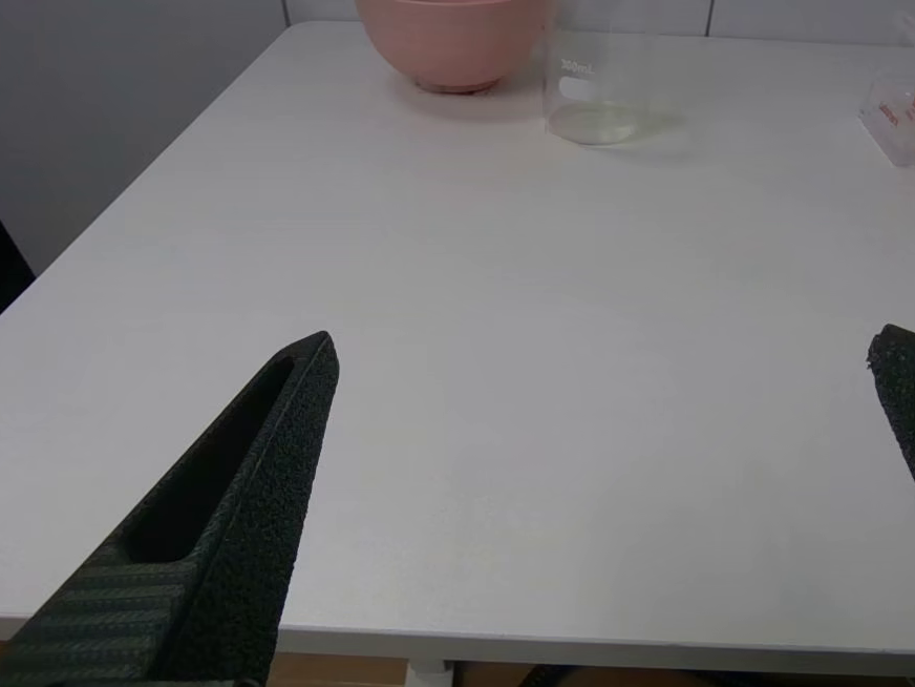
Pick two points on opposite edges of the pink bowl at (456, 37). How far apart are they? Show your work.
Actual size ≈ 12.0 cm
Edge pixels: (374, 47), (535, 47)
Size in pixels = 535 - 374 = 161 px
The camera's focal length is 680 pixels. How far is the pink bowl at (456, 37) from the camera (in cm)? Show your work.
Depth = focal length · actual size / size in pixels = 680 · 12.0 / 161 = 50.7 cm
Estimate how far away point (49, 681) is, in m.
0.061
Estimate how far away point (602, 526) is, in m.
0.245
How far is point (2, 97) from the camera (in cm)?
71.8
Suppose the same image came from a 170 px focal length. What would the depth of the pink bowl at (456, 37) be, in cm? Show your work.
Depth = focal length · actual size / size in pixels = 170 · 12.0 / 161 = 12.7 cm
